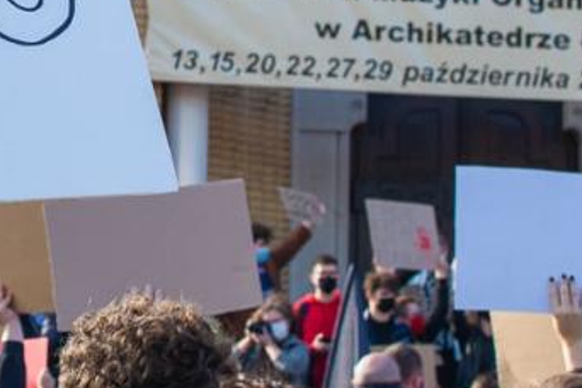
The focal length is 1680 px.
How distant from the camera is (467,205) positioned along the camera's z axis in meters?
5.96

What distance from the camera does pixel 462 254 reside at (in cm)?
589

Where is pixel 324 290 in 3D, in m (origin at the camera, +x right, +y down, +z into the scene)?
(0.20, 0.58, 10.15)

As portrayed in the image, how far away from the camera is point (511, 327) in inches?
273

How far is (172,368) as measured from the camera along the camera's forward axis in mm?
2826

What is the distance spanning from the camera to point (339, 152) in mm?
13963

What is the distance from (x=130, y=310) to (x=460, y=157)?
11.5 metres

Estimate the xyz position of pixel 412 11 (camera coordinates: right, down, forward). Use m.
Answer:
(0.88, -1.33, 12.26)

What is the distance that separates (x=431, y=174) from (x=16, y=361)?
923 cm

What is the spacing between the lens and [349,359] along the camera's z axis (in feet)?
25.7

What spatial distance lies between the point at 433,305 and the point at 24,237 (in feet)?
15.8

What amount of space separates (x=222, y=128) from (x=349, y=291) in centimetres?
529

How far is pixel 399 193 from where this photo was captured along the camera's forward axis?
14174 mm

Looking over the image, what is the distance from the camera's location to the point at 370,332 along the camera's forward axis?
9.36 meters

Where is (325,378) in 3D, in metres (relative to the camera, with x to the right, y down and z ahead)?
(0.16, 0.87, 7.97)

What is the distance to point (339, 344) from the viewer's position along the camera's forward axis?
785cm
